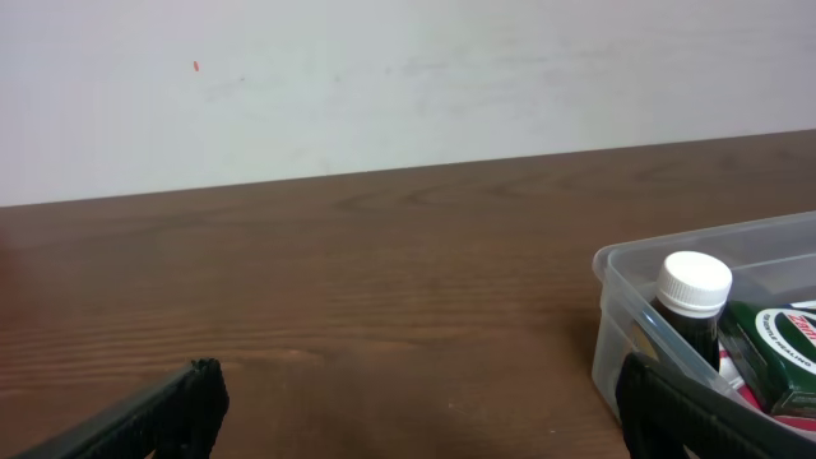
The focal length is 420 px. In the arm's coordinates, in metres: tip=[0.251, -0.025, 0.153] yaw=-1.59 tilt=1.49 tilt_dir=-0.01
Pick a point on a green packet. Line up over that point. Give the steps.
Green packet: at (766, 333)
Spot straight below the gripper: below the image
Error right in the image ≈ 0.199 m
Error up in the image ≈ 0.108 m
Image right, in the arm's axes = (cos(yaw), sin(yaw)) = (cos(-1.59), sin(-1.59)) = (-0.019, -1.000)
Image up, in the arm's axes = (-sin(yaw), cos(yaw)) = (1.000, -0.019)
Move = error right * image right + error up * image up = 0.199 * (-0.019, -1.000) + 0.108 * (1.000, -0.019) = (0.104, -0.201) m
Goal = tip + move = (0.251, -0.025) + (0.104, -0.201) = (0.355, -0.226) m
Distance to move = sqrt(0.104^2 + (-0.201)^2) = 0.226 m
Lined up already (within 0.02 m)? 0.226 >= 0.02, so no
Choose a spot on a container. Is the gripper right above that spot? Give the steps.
Container: at (766, 247)
Spot straight below the gripper: below the image
Error right in the image ≈ 0.235 m
Error up in the image ≈ 0.167 m
Image right, in the arm's axes = (cos(yaw), sin(yaw)) = (cos(-1.59), sin(-1.59)) = (-0.019, -1.000)
Image up, in the arm's axes = (-sin(yaw), cos(yaw)) = (1.000, -0.019)
Move = error right * image right + error up * image up = 0.235 * (-0.019, -1.000) + 0.167 * (1.000, -0.019) = (0.163, -0.238) m
Goal = tip + move = (0.251, -0.025) + (0.163, -0.238) = (0.414, -0.263) m
Distance to move = sqrt(0.163^2 + (-0.238)^2) = 0.288 m
Lined up (within 0.02 m)? 0.288 >= 0.02, so no
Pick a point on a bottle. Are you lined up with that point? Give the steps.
Bottle: at (695, 278)
Spot straight below the gripper: below the image
Error right in the image ≈ 0.136 m
Error up in the image ≈ 0.096 m
Image right, in the arm's axes = (cos(yaw), sin(yaw)) = (cos(-1.59), sin(-1.59)) = (-0.019, -1.000)
Image up, in the arm's axes = (-sin(yaw), cos(yaw)) = (1.000, -0.019)
Move = error right * image right + error up * image up = 0.136 * (-0.019, -1.000) + 0.096 * (1.000, -0.019) = (0.093, -0.138) m
Goal = tip + move = (0.251, -0.025) + (0.093, -0.138) = (0.344, -0.163) m
Distance to move = sqrt(0.093^2 + (-0.138)^2) = 0.166 m
Lined up (within 0.02 m)? 0.166 >= 0.02, so no
